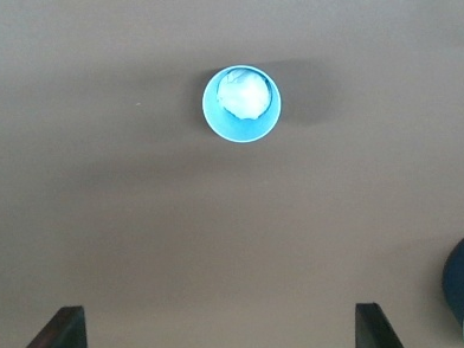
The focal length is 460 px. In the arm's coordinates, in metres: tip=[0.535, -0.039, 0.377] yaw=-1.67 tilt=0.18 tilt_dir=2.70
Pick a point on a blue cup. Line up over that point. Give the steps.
Blue cup: pixel (234, 129)
Spot straight below the gripper: (259, 103)
Error right in the picture ≈ -0.027 m
Error up in the picture ≈ -0.025 m
Picture right, in the arm's axes = (cos(yaw), sin(yaw)) = (cos(-1.67), sin(-1.67)) = (-0.099, -0.995)
Picture up, in the arm's axes = (-sin(yaw), cos(yaw)) = (0.995, -0.099)
Move = error right · picture right + error up · picture up = -0.027 · (-0.099, -0.995) + (-0.025) · (0.995, -0.099) = (-0.022, 0.029) m
New position = tip + move = (0.535, -0.039) + (-0.022, 0.029) = (0.513, -0.010) m
Length of the move = √((-0.022)² + 0.029²) = 0.036 m
Lined up to begin with (within 0.02 m)? 0.036 ≥ 0.02, so no
